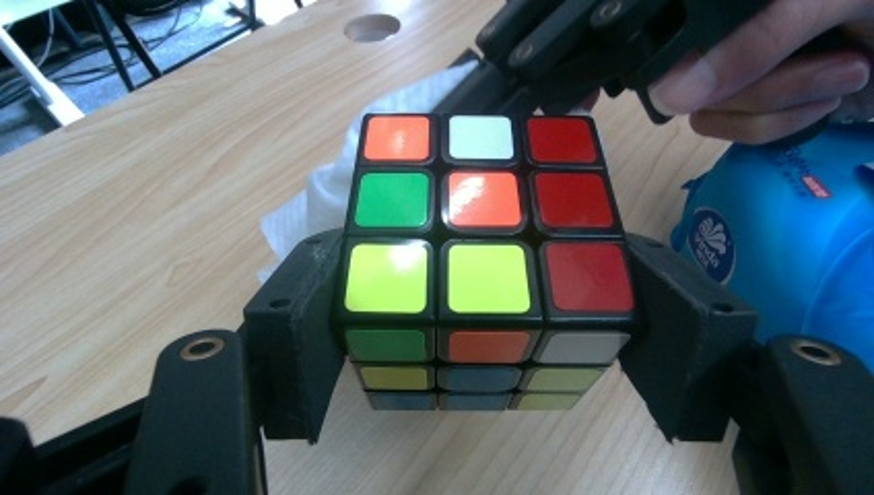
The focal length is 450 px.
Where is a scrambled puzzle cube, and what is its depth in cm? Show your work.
Location: (487, 312)
Edge pixels: (343, 261), (625, 261)
Size in the image = 625 - 343 = 282 px
Real size ≈ 4.9 cm
Distance = focal length * real size / size in the image = 450 * 4.9 / 282 = 7.8 cm
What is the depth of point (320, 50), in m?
0.368
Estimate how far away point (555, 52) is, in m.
0.107
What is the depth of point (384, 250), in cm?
7.8
